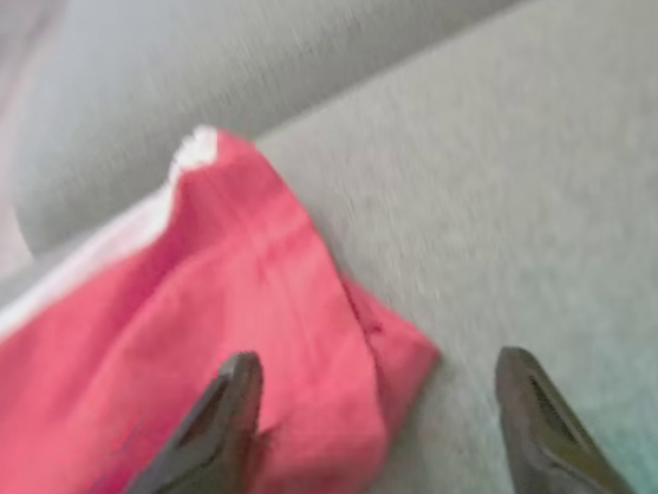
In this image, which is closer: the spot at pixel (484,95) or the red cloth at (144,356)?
the red cloth at (144,356)
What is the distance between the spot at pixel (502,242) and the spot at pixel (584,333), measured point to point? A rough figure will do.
34 millimeters
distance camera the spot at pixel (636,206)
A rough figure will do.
131 millimeters
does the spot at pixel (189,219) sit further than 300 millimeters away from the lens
nope
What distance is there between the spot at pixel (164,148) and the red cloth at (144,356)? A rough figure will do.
281 millimeters
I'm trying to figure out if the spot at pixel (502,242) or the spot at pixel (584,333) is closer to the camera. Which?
the spot at pixel (584,333)
